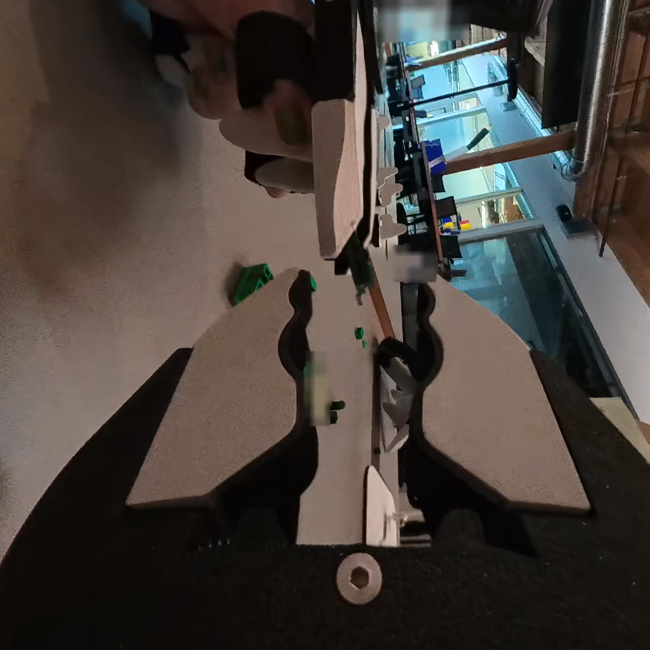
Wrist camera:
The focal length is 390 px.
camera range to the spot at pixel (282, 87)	14.3 centimeters
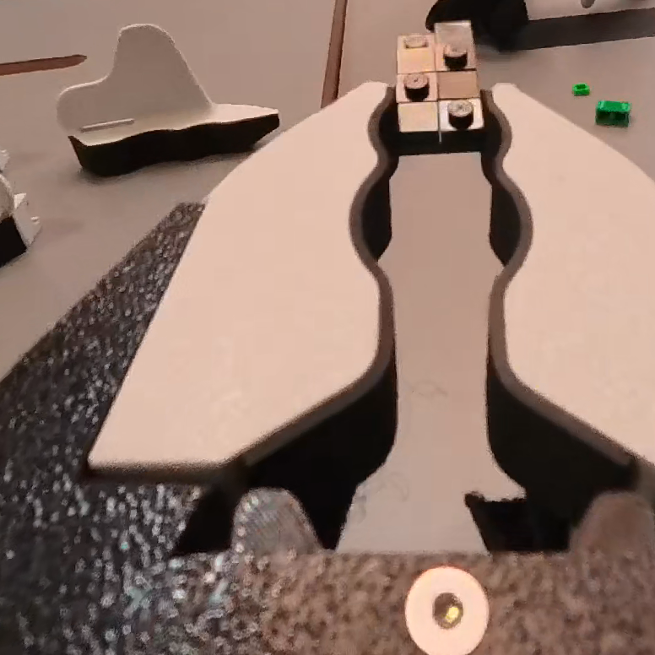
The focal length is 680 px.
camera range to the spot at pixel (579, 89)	32.2 centimeters
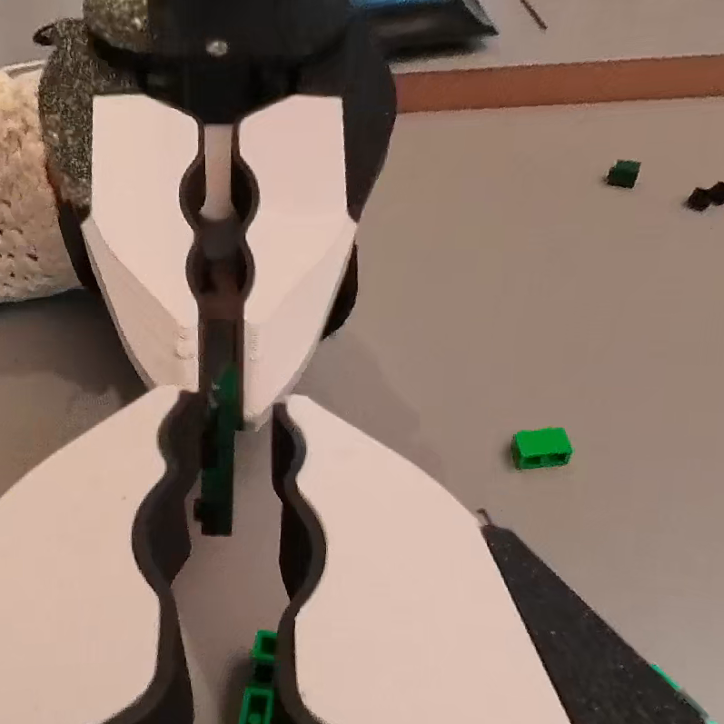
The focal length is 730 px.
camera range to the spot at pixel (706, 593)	22.1 centimeters
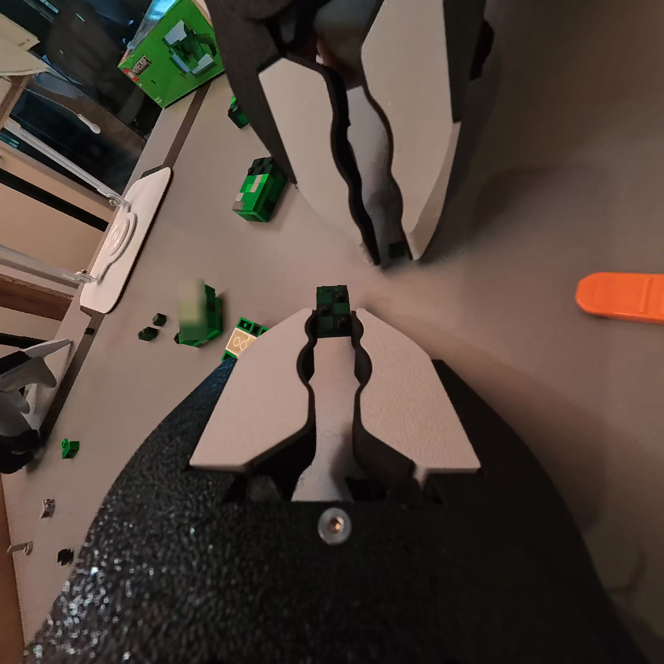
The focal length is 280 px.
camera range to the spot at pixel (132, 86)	218.3 centimeters
